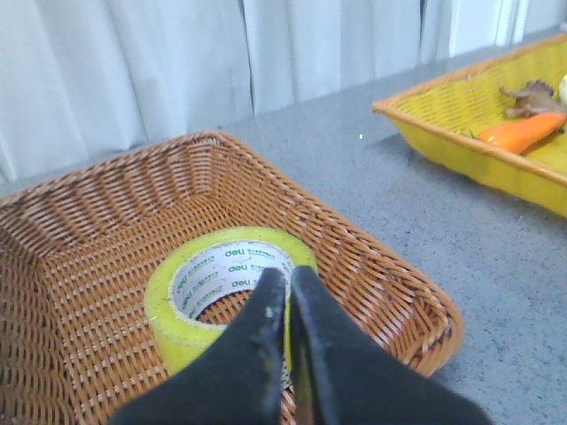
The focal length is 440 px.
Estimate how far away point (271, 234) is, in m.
0.314
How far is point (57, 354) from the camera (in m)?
0.301
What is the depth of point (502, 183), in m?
0.407
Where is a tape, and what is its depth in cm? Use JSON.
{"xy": [221, 263], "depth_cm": 31.7}
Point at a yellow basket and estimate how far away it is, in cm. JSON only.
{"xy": [438, 114], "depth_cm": 52.6}
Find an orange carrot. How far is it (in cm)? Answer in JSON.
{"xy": [515, 136], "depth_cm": 45.3}
